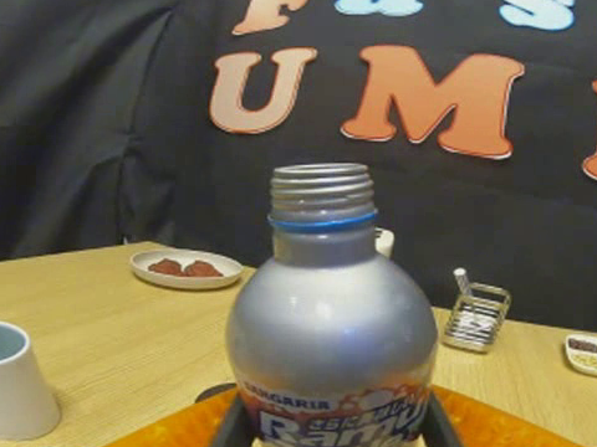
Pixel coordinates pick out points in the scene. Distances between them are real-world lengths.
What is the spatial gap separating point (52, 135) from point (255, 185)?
55.7 centimetres

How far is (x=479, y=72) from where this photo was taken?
78.1 cm

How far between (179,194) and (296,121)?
422 mm

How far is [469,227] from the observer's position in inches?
32.05

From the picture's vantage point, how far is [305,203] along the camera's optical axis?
0.103 m

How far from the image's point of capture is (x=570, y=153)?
2.326 ft

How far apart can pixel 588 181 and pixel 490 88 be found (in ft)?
1.027

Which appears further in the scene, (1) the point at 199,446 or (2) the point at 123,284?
(2) the point at 123,284

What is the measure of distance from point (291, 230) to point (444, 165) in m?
0.802

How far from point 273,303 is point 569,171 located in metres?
0.846

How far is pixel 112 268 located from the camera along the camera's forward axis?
700 mm

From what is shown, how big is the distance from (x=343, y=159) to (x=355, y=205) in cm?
84.5

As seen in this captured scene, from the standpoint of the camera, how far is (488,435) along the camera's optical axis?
0.312ft

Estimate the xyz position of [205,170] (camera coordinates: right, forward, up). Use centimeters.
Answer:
(-25.7, 110.0, 16.9)

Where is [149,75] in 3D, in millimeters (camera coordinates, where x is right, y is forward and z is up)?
(-440, 1071, 505)

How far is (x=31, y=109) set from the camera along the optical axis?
80.3 centimetres

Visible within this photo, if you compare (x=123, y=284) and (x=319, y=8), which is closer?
(x=123, y=284)

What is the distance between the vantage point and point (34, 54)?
75.9 centimetres

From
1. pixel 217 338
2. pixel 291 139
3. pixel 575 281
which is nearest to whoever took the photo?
pixel 217 338

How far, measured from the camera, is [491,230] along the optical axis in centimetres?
79.4

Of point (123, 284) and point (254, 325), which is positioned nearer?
point (254, 325)

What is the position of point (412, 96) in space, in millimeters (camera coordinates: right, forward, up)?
(249, 850, 332)

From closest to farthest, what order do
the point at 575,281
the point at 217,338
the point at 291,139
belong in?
the point at 217,338, the point at 575,281, the point at 291,139
